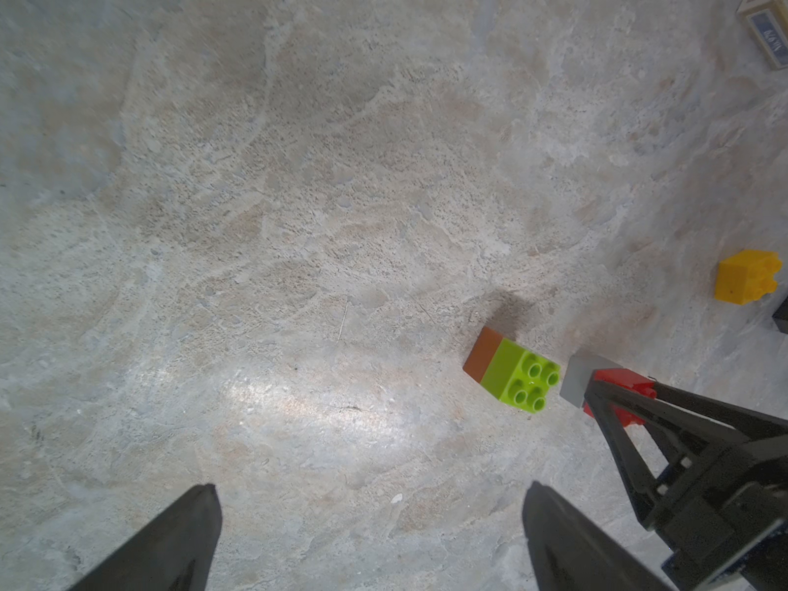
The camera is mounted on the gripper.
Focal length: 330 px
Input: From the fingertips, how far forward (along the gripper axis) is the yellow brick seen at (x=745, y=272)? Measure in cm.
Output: About 17.4 centimeters.
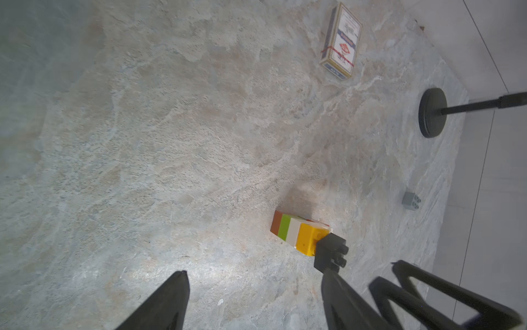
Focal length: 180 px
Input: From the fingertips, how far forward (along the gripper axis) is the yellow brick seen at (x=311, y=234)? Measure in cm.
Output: About 9.7 centimeters.
